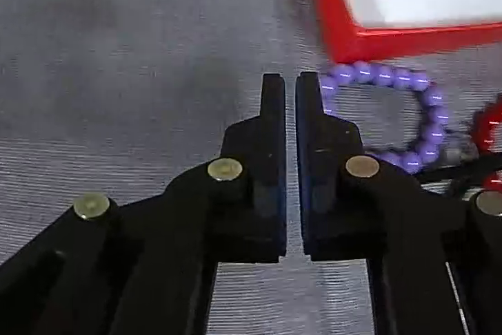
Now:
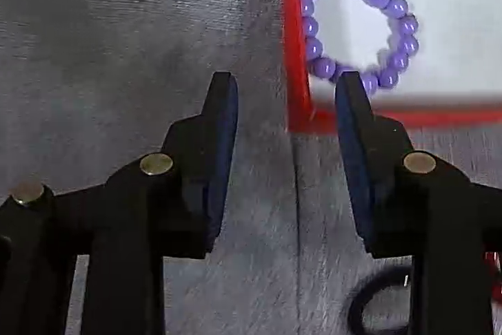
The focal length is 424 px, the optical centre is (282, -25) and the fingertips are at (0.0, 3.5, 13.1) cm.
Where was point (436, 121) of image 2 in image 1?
[442, 40]
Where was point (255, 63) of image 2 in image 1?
[278, 3]
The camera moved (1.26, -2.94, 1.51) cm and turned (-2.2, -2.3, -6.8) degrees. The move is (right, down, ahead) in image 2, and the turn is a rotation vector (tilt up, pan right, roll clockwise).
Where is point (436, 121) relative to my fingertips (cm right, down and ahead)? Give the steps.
In image 1: (442, 40)
Lens distortion: too large to triangulate
Depth ≈ 14.1 cm
Right of the camera ≈ 5.6 cm
Down from the camera ≈ 5.3 cm
Offset = (right, down, depth) - fingertips = (5.6, 5.3, 14.1) - (0.0, 3.5, 13.1) = (5.6, 1.8, 1.0) cm
Between the fingers? no
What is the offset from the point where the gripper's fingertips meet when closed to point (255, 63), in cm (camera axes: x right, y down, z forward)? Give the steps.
In image 1: (278, 3)
Lens distortion: small
With the camera's turn undone = (278, 3) rotated by (2.2, 2.3, 6.8) degrees = (293, -13)
Parallax in y = -13 - 63 = -76 px
Pixels from centre = -13 - (-25) = 12 px
Depth = (focal length · move down - pixels from centre · move ahead) / parallax = (424 · (-2.94) - 12 · 1.51) / (-76) = (-1246.56 - 18.12) / (-76) = -1264.68 / (-76) = 16.6 cm
Right of the camera = (x - centre x) · depth / focal length = (255 - 282) · 16.6 / 424 = -1.1 cm
Down from the camera = (y - centre y) · depth / focal length = (63 - (-25)) · 16.6 / 424 = 3.4 cm
Offset = (right, down, depth) - fingertips = (-1.1, 3.4, 16.6) - (0.0, 3.5, 13.1) = (-1.1, -0.1, 3.5) cm
Between the fingers? no
